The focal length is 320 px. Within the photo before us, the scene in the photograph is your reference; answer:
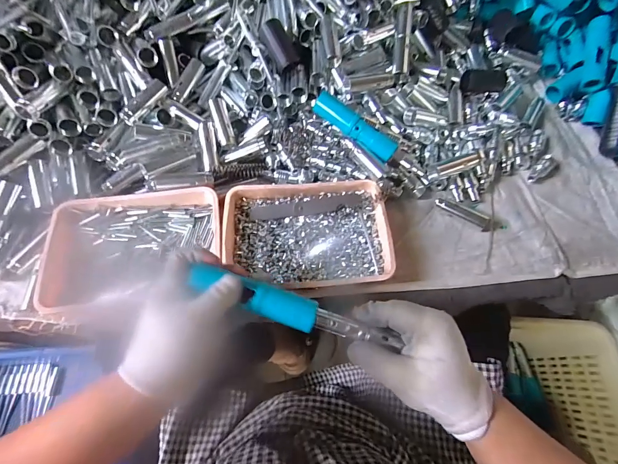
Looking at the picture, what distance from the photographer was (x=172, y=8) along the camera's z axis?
0.458 m

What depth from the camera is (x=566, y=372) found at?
2.529 ft

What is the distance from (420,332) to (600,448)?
0.765 m

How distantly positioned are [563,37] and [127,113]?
715 millimetres

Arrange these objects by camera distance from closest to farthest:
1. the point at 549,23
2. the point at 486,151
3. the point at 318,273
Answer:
the point at 318,273
the point at 486,151
the point at 549,23

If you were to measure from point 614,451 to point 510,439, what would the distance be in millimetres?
646

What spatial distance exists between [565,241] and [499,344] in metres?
0.179

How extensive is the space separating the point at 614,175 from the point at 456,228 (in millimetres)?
269

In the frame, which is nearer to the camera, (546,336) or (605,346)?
(605,346)

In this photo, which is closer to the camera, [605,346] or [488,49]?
[488,49]

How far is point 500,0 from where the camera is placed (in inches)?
22.37

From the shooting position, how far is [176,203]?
415 millimetres

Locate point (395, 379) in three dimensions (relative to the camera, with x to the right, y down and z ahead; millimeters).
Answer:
(74, 127, 271)

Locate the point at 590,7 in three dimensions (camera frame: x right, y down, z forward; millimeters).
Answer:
(470, -374, 526)

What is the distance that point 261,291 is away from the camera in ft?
0.936

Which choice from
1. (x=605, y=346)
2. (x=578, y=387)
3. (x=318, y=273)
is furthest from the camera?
(x=578, y=387)

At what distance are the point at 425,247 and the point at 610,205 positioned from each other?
0.294m

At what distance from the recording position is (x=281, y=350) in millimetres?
837

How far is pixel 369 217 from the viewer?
41.7 centimetres

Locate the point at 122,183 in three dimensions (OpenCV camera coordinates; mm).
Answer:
(-248, -64, 418)

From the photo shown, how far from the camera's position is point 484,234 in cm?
43.5

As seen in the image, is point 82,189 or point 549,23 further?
point 549,23

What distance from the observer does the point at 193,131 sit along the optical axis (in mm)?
439
